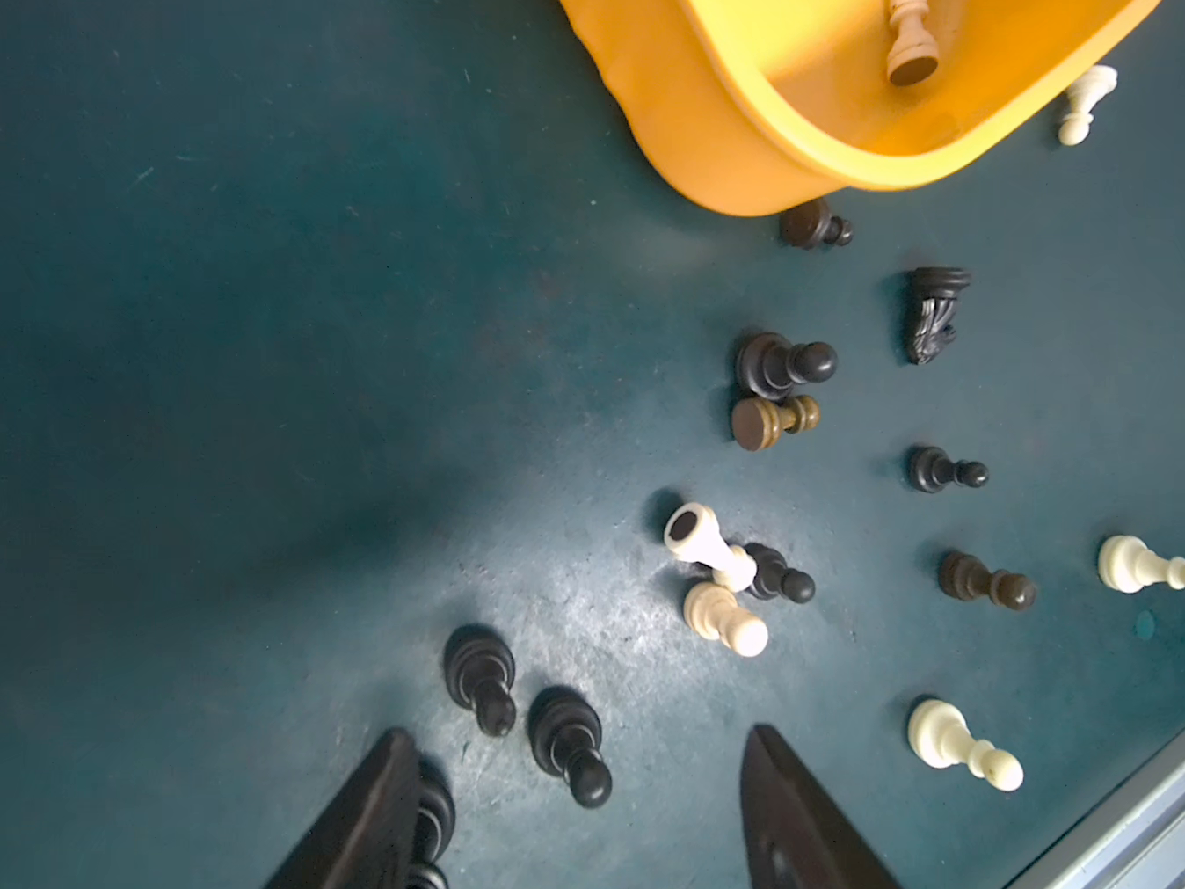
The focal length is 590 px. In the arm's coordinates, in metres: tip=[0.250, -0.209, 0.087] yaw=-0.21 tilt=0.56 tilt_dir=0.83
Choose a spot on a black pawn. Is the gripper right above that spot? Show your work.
Black pawn: pixel (475, 657)
Where the gripper would land: (499, 636)
Gap right in the picture: about -0.007 m
Gap up in the picture: about -0.004 m
Picture right, in the arm's axes = (cos(yaw), sin(yaw)) = (cos(-0.21), sin(-0.21)) = (0.978, -0.208)
Picture up, in the arm's axes = (-sin(yaw), cos(yaw)) = (0.208, 0.978)
Move = gap right * picture right + gap up * picture up = -0.007 * (0.978, -0.208) + (-0.004) * (0.208, 0.978) = (-0.008, -0.002) m
Target = tip + move = (0.250, -0.209) + (-0.008, -0.002) = (0.242, -0.211) m
Length of the move = sqrt((-0.008)^2 + (-0.002)^2) = 0.008 m
Lined up (within 0.02 m)? 0.008 < 0.02, so yes
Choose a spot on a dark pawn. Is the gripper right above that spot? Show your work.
Dark pawn: pixel (563, 719)
Where the gripper would land: (499, 636)
Gap right in the picture: about 0.017 m
Gap up in the picture: about -0.023 m
Picture right, in the arm's axes = (cos(yaw), sin(yaw)) = (cos(-0.21), sin(-0.21)) = (0.978, -0.208)
Picture up, in the arm's axes = (-sin(yaw), cos(yaw)) = (0.208, 0.978)
Move = gap right * picture right + gap up * picture up = 0.017 * (0.978, -0.208) + (-0.023) * (0.208, 0.978) = (0.012, -0.026) m
Target = tip + move = (0.250, -0.209) + (0.012, -0.026) = (0.262, -0.235) m
Length of the move = sqrt(0.012^2 + (-0.026)^2) = 0.029 m
Lined up (within 0.02 m)? 0.029 >= 0.02, so no
